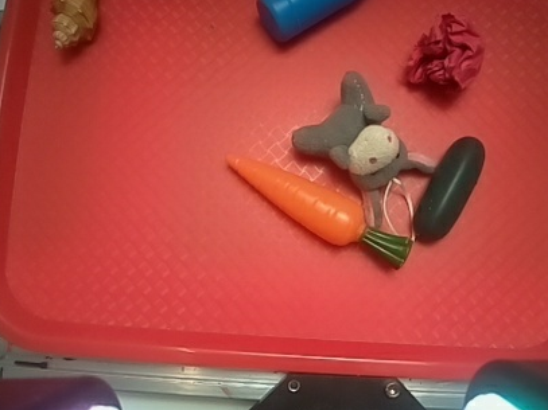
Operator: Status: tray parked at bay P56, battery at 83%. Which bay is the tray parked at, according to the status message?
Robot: The tray is parked at bay P56.
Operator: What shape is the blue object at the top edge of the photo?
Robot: Roughly a cylinder
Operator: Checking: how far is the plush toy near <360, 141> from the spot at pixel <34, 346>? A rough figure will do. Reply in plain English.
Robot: Roughly 24 centimetres.
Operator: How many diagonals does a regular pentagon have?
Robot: A regular pentagon has five diagonals.
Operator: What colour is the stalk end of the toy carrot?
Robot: The stalk end of the carrot is green.
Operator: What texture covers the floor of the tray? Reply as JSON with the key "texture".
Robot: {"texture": "raised crosshatch"}
